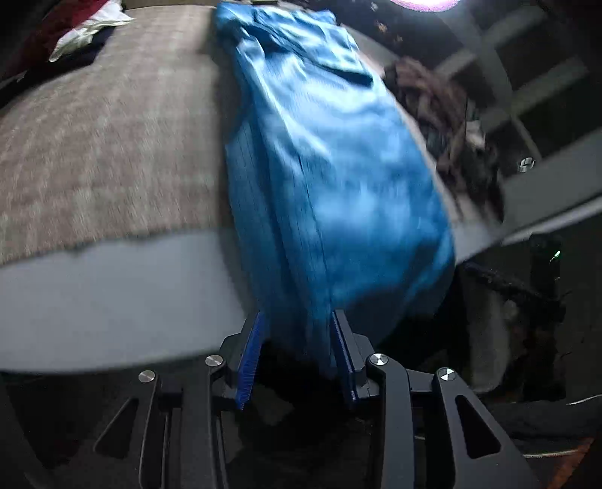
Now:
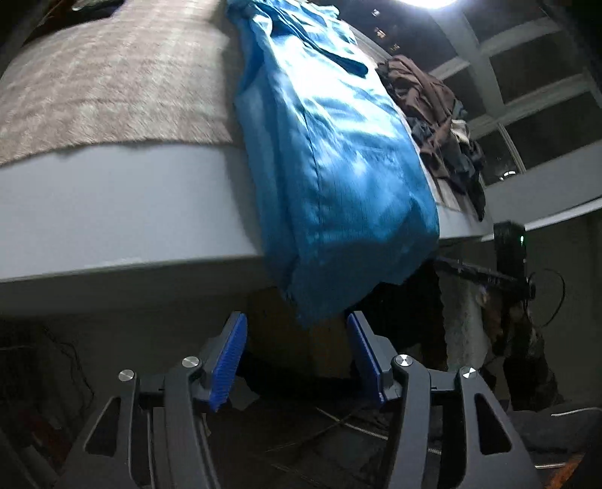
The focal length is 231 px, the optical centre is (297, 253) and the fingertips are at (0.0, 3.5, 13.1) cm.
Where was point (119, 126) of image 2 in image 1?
[119, 215]
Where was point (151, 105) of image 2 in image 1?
[148, 185]
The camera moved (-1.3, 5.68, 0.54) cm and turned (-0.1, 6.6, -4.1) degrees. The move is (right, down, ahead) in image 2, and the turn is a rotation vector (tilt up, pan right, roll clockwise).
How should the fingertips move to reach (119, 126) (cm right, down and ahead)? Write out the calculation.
Same point in image 1: (119, 215)
Lens distortion: too large to triangulate
Depth ≈ 11.5 cm
Right of the camera ≈ -13.5 cm
Down from the camera ≈ -9.6 cm
Offset = (right, down, depth) - fingertips = (-13.5, -9.6, 11.5) - (0.0, 3.5, 13.1) = (-13.5, -13.1, -1.6) cm
Would the fingertips close on that exact spot? no
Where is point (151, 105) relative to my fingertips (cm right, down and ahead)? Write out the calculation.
Same point in image 1: (148, 185)
Lens distortion: too large to triangulate
Depth ≈ 13.3 cm
Right of the camera ≈ -12.1 cm
Down from the camera ≈ -12.3 cm
Offset = (right, down, depth) - fingertips = (-12.1, -12.3, 13.3) - (0.0, 3.5, 13.1) = (-12.1, -15.8, 0.2) cm
Would the fingertips close on that exact spot? no
